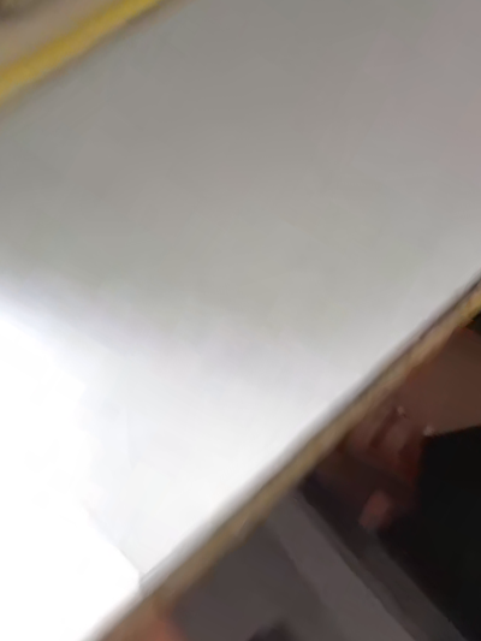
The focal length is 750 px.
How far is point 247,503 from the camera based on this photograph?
320 mm

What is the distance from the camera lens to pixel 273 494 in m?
0.33

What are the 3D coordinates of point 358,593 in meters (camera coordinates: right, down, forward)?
(0.090, 0.205, 0.542)

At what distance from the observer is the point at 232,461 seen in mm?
329

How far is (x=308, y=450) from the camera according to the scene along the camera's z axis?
327mm

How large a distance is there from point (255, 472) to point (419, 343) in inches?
3.76

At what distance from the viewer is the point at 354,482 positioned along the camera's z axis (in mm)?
976

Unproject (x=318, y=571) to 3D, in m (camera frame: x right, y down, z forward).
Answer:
(0.061, 0.191, 0.555)

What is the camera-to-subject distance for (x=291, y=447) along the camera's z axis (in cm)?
32.5

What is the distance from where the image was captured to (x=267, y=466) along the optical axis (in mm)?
323

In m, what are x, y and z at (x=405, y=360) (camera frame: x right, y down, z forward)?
(0.078, 0.019, 0.339)

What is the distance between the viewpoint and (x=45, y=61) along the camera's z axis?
0.45 meters

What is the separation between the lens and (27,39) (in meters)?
0.44
